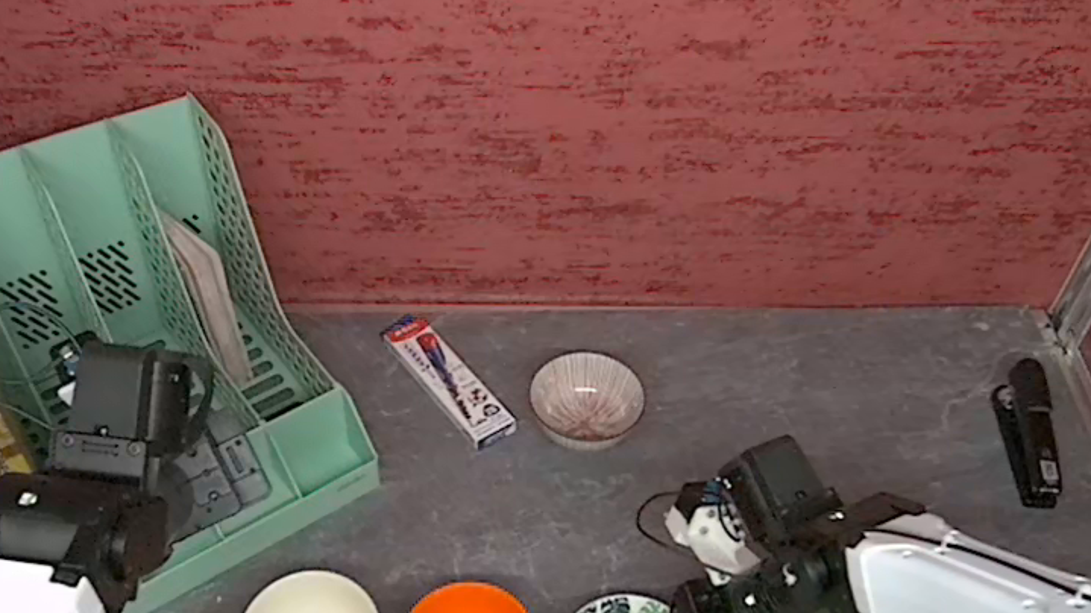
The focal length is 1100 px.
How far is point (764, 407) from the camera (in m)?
1.155
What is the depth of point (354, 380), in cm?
116.6
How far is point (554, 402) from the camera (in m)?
1.123
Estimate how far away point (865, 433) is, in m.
1.133
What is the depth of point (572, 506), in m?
1.074
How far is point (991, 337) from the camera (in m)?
1.220
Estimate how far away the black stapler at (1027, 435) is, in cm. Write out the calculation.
Edge pixels: (1016, 358), (1038, 512)
Real size ≈ 16.3 cm
Apparent size = sqrt((1038 - 1016)^2 + (512 - 358)^2) = 156 px
Distance = focal length * real size / apparent size = 1100 * 16.3 / 156 = 114.9 cm
